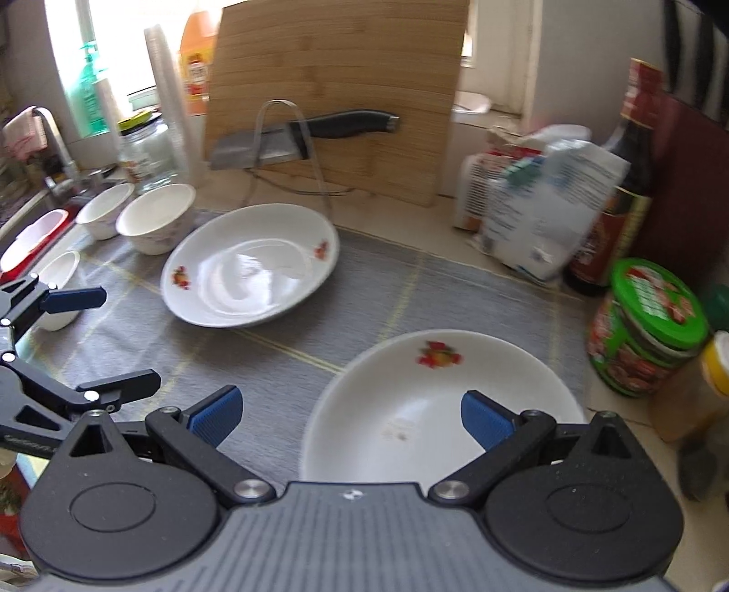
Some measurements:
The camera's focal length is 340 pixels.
<question>how far away is pixel [226, 74] from the camera in this shot</question>
<answer>approximately 35.9 centimetres</answer>
<question>Ranking pixel [486, 408] and pixel [327, 401] by distance from the camera, which comes out farther?</question>
<answer>pixel [327, 401]</answer>
<question>Is pixel [483, 48] less than 19 centimetres from the camera? Write 1 for yes and 0 for no.</question>
<answer>0</answer>
<question>Please determine how far apart pixel [486, 408] and pixel [327, 401] are.</question>
<answer>approximately 11.8 centimetres</answer>
<question>Please verify whether the lens is less than 60 centimetres from pixel [194, 379]. Write 1 for yes and 0 for no.</question>
<answer>1</answer>
<question>I want to know how far pixel [329, 339] is from the camera.</question>
<answer>approximately 27.9 centimetres</answer>
<question>Would you say pixel [537, 377] lies more than 40 centimetres from where the camera is? Write 1 for yes and 0 for no.</question>
<answer>0</answer>
<question>Checking: how far is pixel [483, 48] from pixel [226, 74]?</question>
<answer>approximately 35.1 centimetres</answer>
